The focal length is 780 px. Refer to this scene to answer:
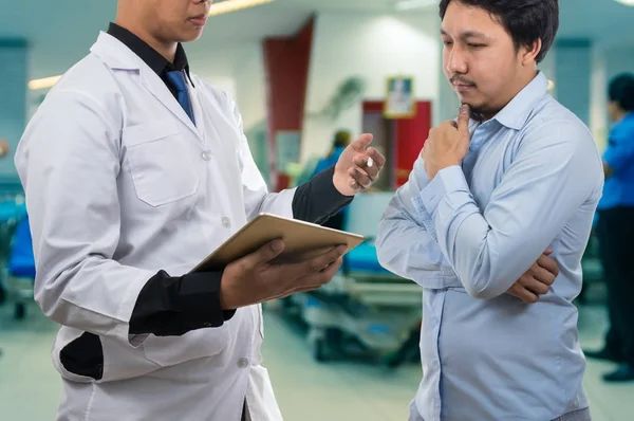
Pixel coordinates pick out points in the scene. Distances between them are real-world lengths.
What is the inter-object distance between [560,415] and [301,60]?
568 cm

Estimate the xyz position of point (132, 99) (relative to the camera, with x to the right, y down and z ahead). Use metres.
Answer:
(-0.31, -0.19, 1.31)

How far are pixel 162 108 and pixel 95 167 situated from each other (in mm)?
204

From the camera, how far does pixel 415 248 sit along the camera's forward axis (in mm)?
1438

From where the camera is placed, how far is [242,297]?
1.13 metres

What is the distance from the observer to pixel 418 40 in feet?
19.0

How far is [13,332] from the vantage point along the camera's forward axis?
510 cm

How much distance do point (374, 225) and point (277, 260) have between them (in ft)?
12.0

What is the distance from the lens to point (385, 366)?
14.7 ft

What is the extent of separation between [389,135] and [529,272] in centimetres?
622

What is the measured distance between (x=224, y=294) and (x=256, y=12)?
4.32m

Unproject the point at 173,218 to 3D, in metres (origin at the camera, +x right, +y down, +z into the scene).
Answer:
(-0.24, 0.01, 1.29)

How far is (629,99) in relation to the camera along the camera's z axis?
13.7ft

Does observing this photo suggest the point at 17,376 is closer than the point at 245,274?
No

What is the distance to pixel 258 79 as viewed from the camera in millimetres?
5379

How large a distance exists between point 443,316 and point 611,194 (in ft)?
10.3

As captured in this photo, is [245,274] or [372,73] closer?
[245,274]

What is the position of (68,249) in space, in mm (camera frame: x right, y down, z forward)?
(-370, 57, 1164)

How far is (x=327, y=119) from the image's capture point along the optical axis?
24.1ft

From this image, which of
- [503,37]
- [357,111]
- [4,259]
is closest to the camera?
[503,37]

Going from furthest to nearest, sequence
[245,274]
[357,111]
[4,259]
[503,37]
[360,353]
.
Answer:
1. [357,111]
2. [4,259]
3. [360,353]
4. [503,37]
5. [245,274]

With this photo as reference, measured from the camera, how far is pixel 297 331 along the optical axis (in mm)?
5281

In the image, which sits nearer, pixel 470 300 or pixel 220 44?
pixel 470 300
